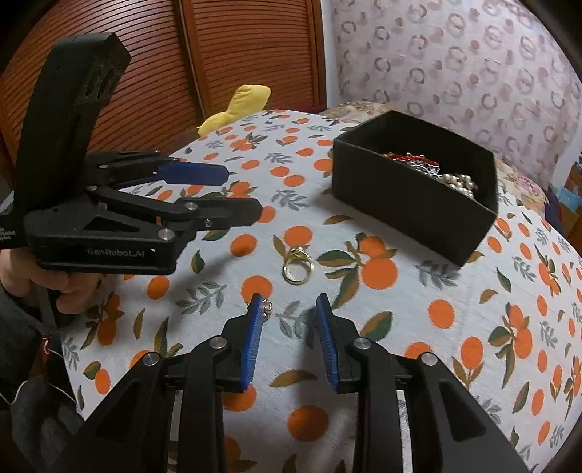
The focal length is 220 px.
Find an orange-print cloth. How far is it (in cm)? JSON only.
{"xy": [413, 301], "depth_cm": 12.6}
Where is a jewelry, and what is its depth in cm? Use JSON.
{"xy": [295, 255], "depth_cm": 15.8}
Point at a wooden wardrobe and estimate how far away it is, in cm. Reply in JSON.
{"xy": [150, 107], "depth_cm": 54.6}
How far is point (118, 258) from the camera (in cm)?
7.4
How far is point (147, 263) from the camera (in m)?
0.081
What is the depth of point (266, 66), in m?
0.756
